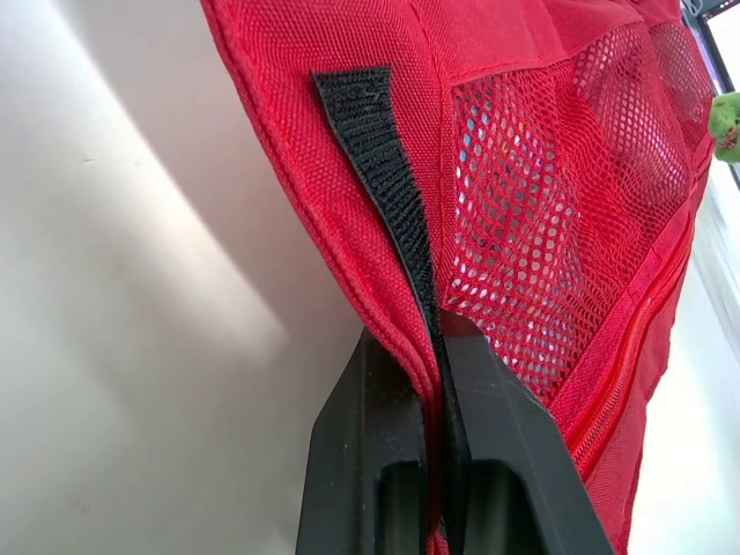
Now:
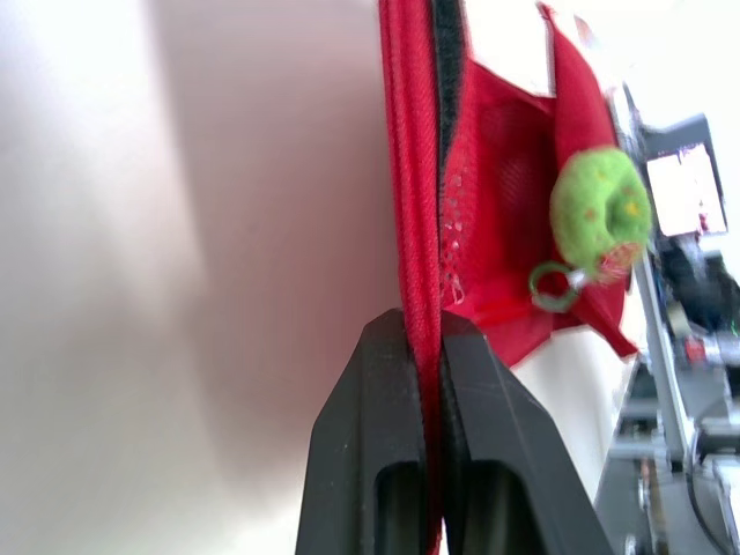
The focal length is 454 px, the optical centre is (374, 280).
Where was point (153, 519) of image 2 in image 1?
out of view
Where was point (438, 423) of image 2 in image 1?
on the gripper
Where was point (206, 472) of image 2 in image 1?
out of view
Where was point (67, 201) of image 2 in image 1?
out of view
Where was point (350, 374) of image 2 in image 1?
on the gripper
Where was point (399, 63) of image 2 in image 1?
moved
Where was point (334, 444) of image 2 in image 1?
on the gripper
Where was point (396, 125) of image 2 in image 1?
moved
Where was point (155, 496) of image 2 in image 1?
out of view
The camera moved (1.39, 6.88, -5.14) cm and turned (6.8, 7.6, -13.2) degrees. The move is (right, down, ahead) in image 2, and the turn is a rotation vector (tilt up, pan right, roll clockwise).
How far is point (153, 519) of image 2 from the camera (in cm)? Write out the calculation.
In image 1: out of view, so can't triangulate
Depth by eye ≈ 9.1 cm
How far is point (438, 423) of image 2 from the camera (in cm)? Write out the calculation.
In image 1: it moves with the camera, so can't triangulate
Depth by eye ≈ 6.8 cm
